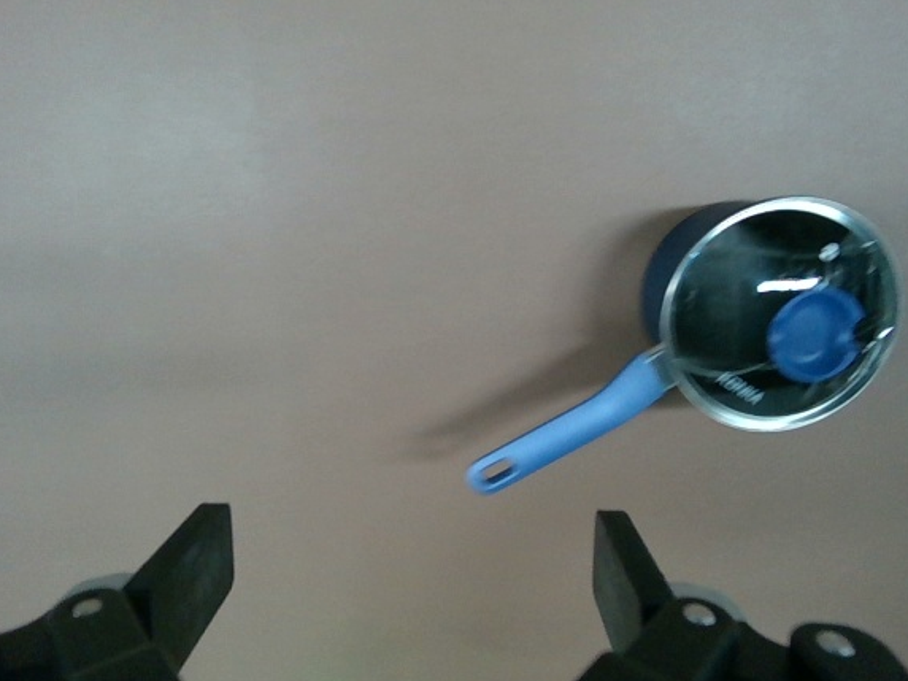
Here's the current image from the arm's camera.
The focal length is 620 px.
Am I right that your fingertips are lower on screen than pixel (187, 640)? No.
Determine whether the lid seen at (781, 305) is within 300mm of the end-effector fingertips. No.
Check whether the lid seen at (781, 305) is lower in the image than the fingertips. No.
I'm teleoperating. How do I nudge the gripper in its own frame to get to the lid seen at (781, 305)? Right by 240mm, then up by 43mm, then forward by 269mm.
